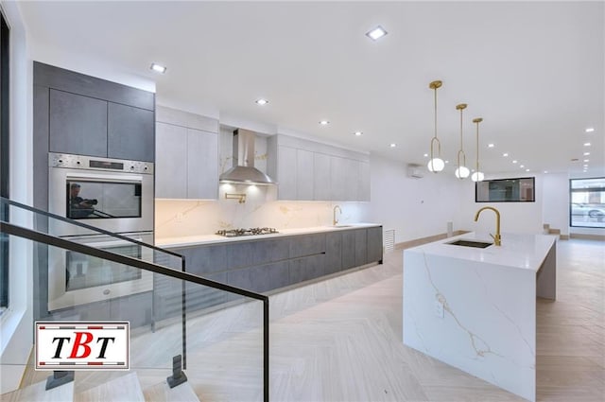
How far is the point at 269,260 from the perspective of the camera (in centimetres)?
386

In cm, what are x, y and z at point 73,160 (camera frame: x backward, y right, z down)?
(-227, -198, -35)

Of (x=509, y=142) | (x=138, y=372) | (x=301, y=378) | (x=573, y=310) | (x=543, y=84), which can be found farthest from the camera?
(x=509, y=142)

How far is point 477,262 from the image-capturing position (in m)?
2.17

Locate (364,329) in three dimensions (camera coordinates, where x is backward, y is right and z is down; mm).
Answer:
(-2947, 694, 1441)

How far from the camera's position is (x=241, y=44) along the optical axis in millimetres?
2086

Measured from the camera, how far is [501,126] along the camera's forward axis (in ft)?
13.6

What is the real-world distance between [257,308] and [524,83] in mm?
3361

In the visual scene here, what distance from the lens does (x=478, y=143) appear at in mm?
5305

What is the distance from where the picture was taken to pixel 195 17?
178 cm

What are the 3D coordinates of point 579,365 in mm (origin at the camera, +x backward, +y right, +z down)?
(-2277, 2395, 1424)

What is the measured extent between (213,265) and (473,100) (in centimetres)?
374

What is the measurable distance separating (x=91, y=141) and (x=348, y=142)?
4143mm

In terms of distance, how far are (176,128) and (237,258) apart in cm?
182

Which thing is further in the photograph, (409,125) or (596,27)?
(409,125)

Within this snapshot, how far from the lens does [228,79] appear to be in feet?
8.81

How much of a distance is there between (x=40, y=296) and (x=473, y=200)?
1258 centimetres

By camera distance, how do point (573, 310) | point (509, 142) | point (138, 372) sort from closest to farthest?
point (138, 372) → point (573, 310) → point (509, 142)

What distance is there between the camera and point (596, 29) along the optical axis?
6.14 ft

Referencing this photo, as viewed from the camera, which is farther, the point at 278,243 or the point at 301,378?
the point at 278,243

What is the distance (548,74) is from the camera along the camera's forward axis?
2490 mm

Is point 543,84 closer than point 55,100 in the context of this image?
No

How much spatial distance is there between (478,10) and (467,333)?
2.41 m
